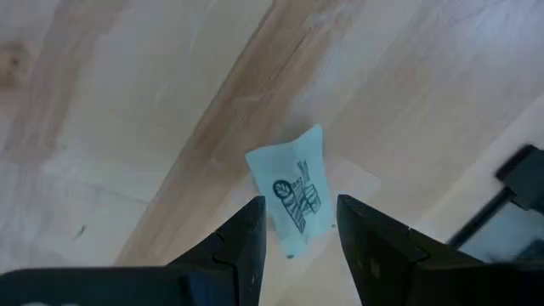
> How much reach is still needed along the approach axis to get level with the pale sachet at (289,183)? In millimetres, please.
10 millimetres
